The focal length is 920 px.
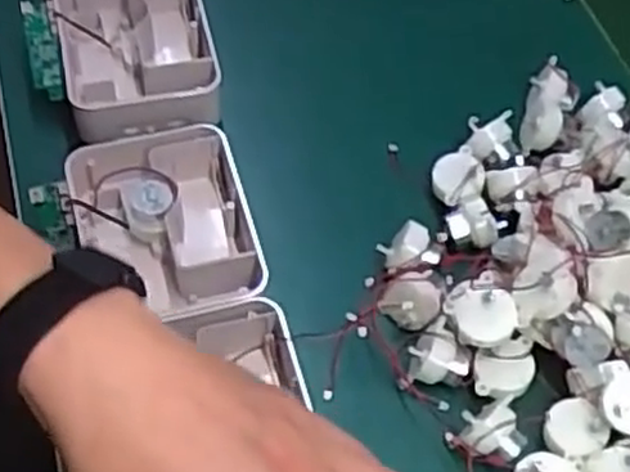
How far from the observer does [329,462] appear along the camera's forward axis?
327 mm

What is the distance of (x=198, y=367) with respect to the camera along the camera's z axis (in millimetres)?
332

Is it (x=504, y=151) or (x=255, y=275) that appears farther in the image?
(x=504, y=151)

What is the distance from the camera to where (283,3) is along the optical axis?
37.00 inches

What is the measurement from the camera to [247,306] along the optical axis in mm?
497

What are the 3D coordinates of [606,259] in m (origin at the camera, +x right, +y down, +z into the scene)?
(0.156, 0.013, 0.498)

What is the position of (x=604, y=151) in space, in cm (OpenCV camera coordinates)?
(17.5, -5.1, 56.6)

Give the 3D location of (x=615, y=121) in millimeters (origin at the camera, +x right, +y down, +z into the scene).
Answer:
(197, -75, 618)

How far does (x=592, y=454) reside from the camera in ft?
1.545

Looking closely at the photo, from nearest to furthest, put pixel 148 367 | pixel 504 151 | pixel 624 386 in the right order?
pixel 148 367
pixel 624 386
pixel 504 151

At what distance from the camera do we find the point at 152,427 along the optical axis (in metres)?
0.307

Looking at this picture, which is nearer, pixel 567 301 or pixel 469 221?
pixel 567 301

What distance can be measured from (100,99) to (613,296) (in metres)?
0.339

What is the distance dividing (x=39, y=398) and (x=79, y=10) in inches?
16.23

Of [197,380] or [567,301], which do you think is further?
[567,301]

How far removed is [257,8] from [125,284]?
0.681 meters

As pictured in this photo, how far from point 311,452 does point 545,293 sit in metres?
0.206

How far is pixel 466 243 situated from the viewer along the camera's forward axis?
0.563m

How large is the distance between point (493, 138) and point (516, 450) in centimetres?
21.0

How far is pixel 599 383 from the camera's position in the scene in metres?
0.492

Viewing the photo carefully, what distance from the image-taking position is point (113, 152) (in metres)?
0.556

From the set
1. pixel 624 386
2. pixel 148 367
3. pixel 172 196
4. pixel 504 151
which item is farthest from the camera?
pixel 504 151
